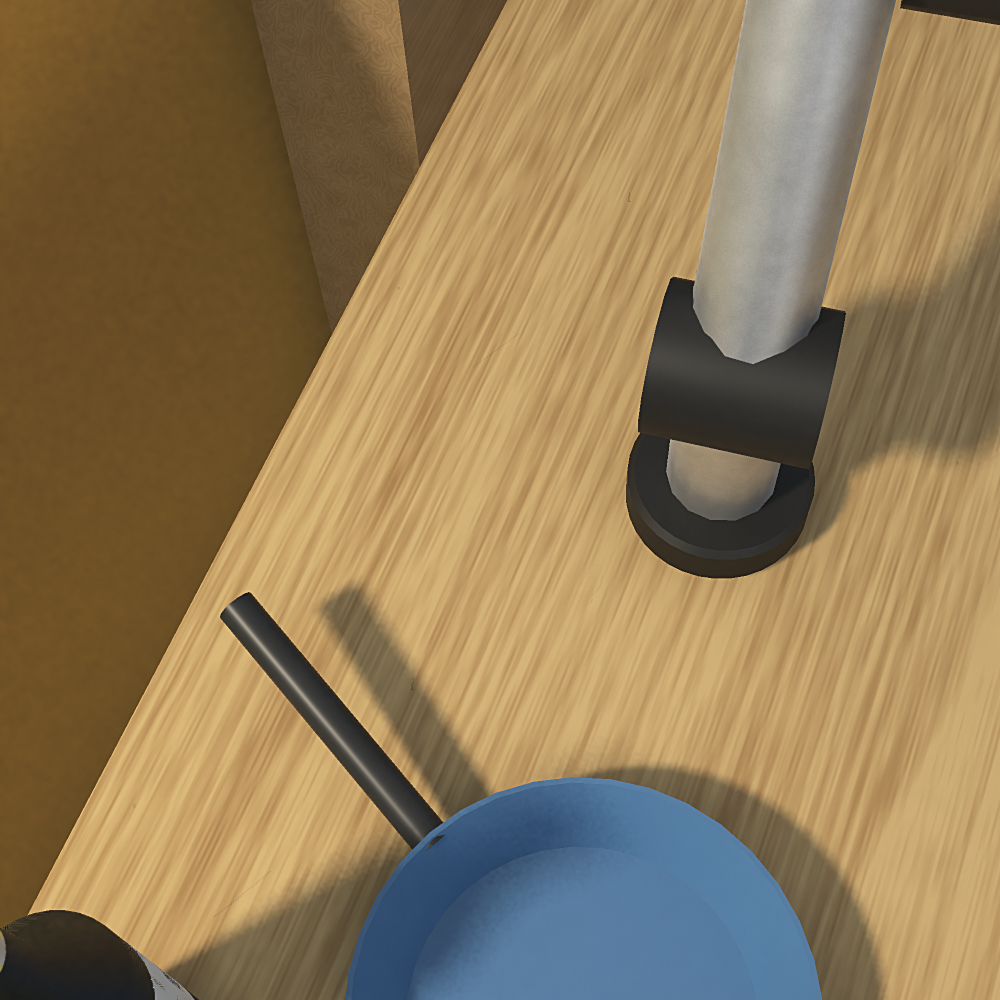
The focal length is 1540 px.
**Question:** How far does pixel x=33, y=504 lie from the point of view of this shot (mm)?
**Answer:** Looking through the camera, pixel x=33, y=504 is about 1138mm away.

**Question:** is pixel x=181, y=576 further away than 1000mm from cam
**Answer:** yes

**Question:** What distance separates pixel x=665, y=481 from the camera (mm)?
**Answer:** The scene depth at pixel x=665, y=481 is 919mm.

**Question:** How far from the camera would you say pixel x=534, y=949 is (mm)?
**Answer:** Relative to the camera, pixel x=534, y=949 sits at a depth of 827mm.

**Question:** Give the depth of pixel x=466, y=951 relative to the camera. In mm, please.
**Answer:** From where the picture was taken, pixel x=466, y=951 is about 828mm away.

